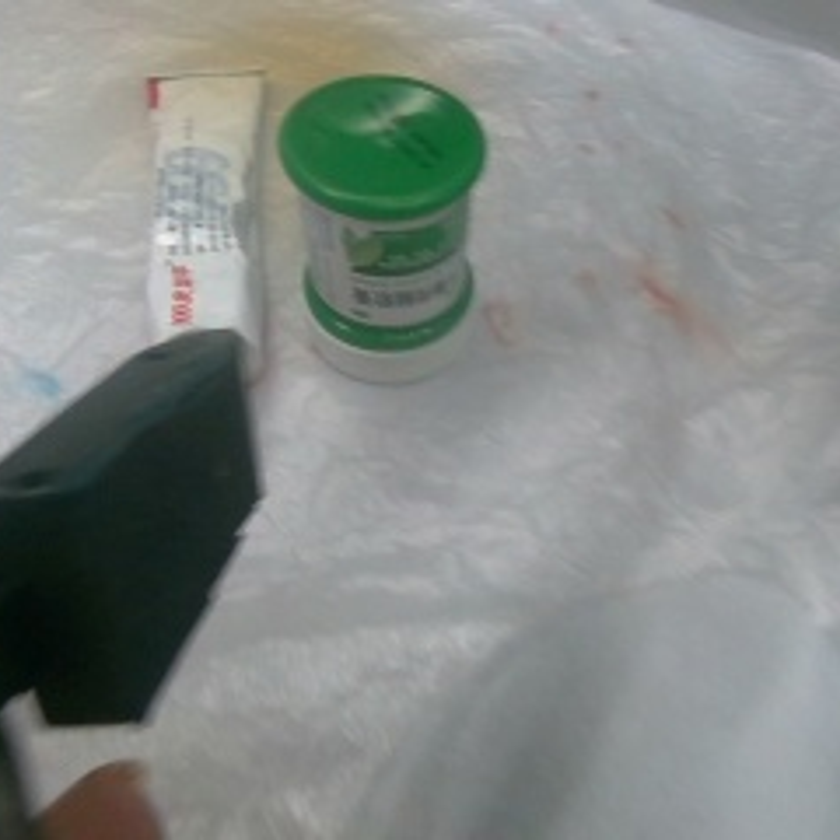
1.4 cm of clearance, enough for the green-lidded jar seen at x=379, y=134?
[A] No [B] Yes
A
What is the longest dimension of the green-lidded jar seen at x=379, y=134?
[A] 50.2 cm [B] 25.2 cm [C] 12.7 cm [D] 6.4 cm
D
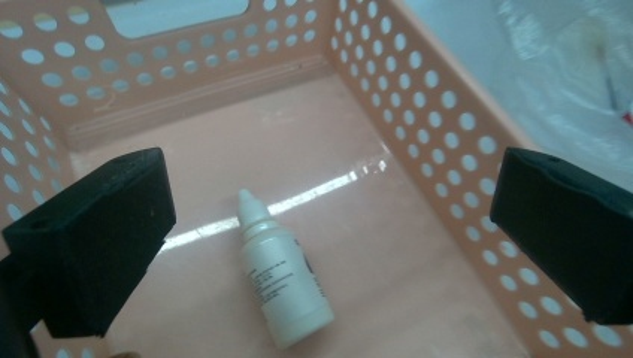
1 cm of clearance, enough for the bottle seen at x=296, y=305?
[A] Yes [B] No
B
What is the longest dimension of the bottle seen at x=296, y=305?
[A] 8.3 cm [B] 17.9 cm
A
